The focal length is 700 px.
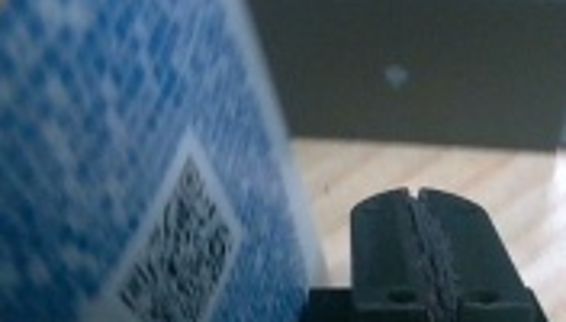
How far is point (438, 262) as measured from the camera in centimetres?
8.3

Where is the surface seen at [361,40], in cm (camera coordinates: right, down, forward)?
(1.5, -2.2, 12.8)

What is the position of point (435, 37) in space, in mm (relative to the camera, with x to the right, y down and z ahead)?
(27, -21, 123)

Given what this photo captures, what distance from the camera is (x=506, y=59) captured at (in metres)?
0.123

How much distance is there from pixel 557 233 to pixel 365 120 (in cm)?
4.5

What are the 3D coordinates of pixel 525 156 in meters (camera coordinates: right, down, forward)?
(0.050, -0.001, 0.140)

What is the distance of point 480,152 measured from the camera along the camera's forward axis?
0.143m

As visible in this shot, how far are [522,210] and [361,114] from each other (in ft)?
0.123

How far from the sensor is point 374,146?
0.149m

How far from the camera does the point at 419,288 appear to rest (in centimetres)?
7.8

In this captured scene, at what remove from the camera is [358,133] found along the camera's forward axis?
0.486 ft

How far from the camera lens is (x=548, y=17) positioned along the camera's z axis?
0.372ft

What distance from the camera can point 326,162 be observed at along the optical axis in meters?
0.149

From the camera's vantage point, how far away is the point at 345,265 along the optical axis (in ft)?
0.409
